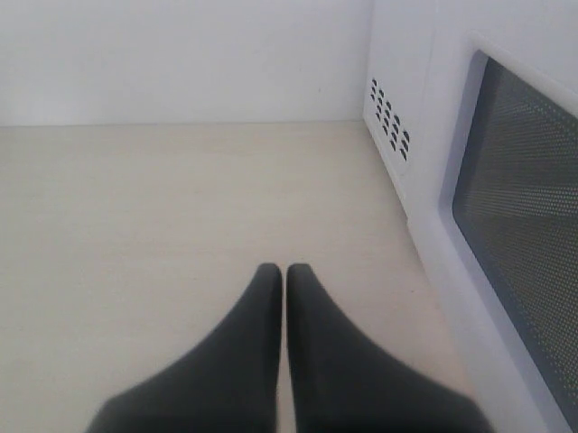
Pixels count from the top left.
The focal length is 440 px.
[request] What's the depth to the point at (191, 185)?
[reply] approximately 0.538 m
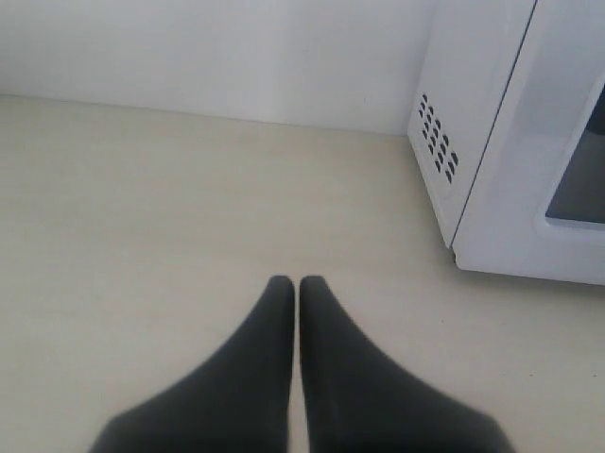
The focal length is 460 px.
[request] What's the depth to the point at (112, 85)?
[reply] approximately 0.657 m
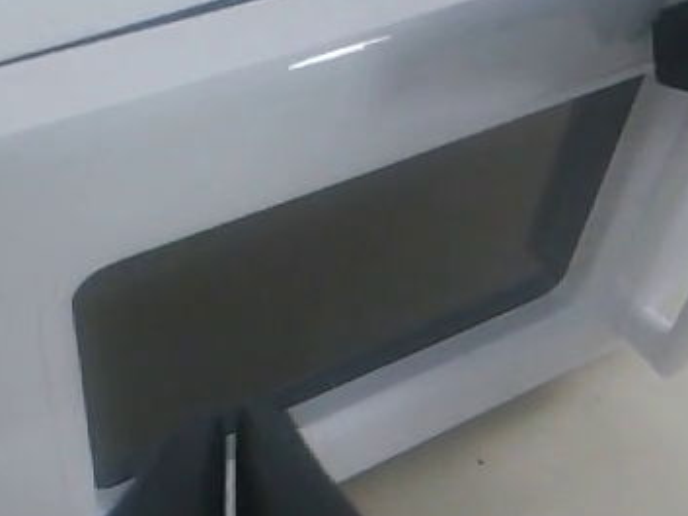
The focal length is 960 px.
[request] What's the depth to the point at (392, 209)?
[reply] approximately 0.331 m
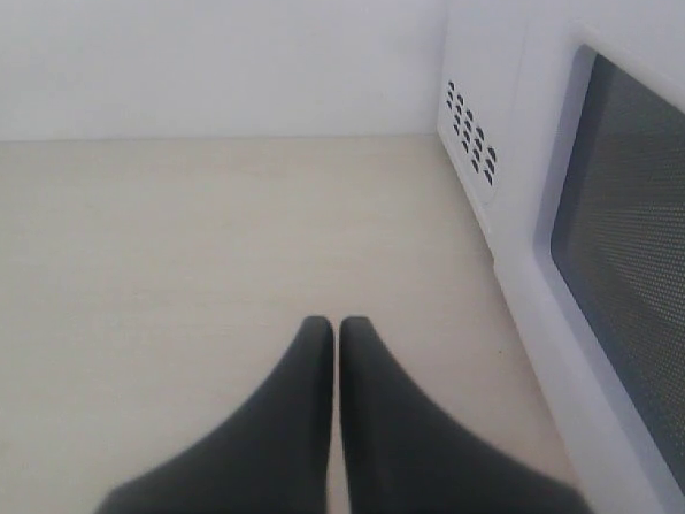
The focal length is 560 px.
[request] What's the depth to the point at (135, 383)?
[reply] approximately 0.369 m
